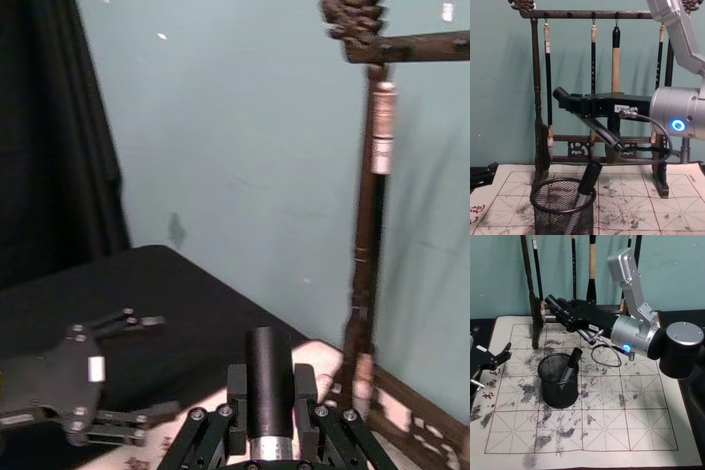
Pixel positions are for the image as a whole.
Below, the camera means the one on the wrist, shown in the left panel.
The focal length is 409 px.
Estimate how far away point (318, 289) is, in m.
0.50
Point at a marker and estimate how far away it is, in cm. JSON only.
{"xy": [271, 384], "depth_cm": 15.4}
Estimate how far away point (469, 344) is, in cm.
35.9
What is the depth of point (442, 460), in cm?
28.5
